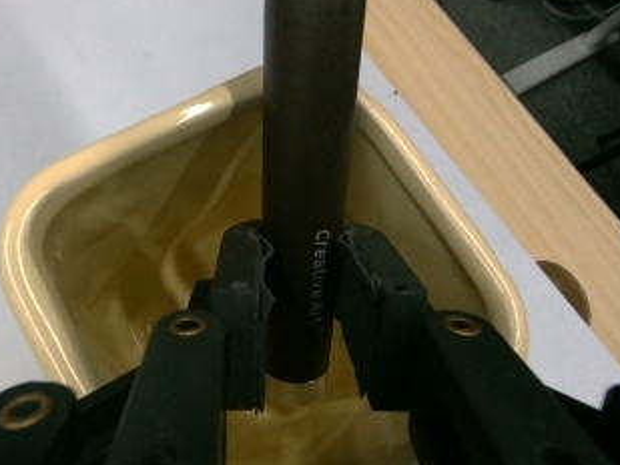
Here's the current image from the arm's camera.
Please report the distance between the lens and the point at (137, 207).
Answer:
10.2 cm
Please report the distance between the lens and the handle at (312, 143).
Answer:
7.7 cm
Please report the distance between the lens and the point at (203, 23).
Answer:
22.4 cm
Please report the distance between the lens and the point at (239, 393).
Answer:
7.3 cm
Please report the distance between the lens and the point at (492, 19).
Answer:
133.9 cm
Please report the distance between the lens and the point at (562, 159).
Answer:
29.9 cm
